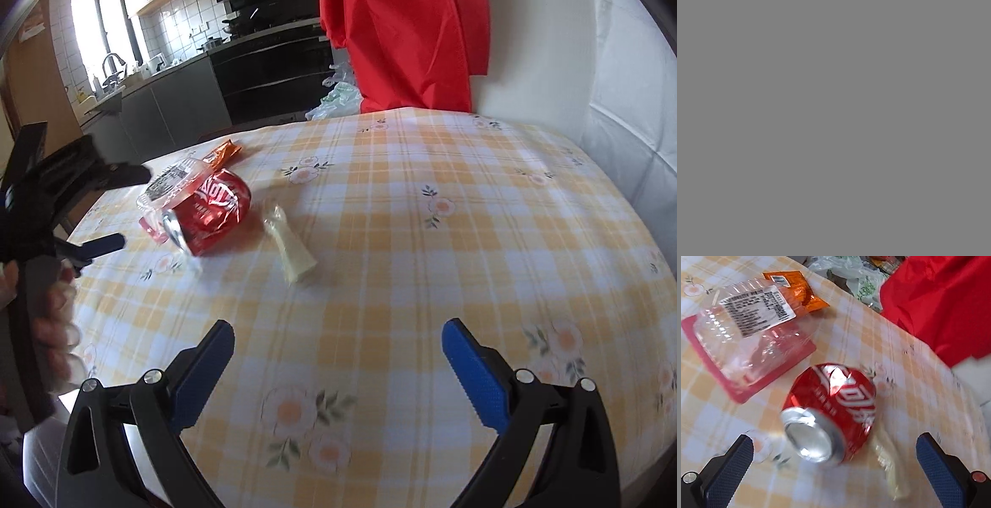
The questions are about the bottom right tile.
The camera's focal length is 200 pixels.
* **the pale yellowish wrapper at pixel (891, 468) range from camera:** 24.1 cm
* **the pink card at pixel (742, 391) range from camera:** 18.6 cm
* **the red apron at pixel (983, 283) range from camera:** 31.7 cm
* **point (756, 266) range from camera:** 29.6 cm
* **point (841, 438) range from camera:** 16.0 cm
